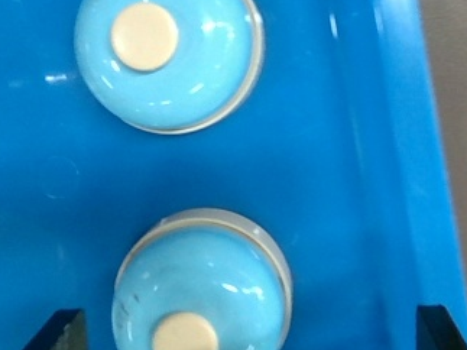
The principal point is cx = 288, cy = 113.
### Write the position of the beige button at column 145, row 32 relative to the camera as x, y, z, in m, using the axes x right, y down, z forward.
-0.043, -0.024, 0.167

